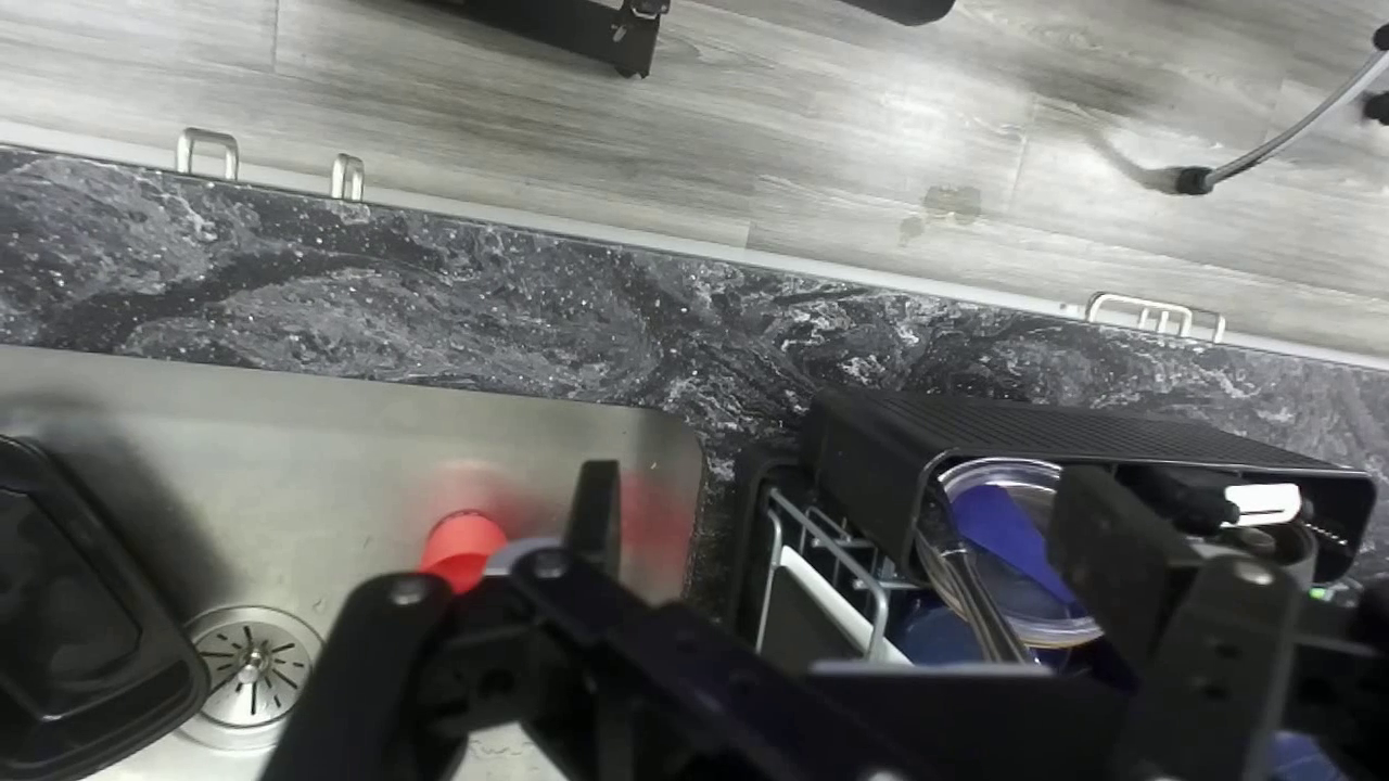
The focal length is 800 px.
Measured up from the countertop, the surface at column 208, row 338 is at 0 millimetres.
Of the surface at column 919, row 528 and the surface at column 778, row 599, the surface at column 919, row 528 is higher.
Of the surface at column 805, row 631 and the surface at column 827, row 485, the surface at column 827, row 485 is lower.
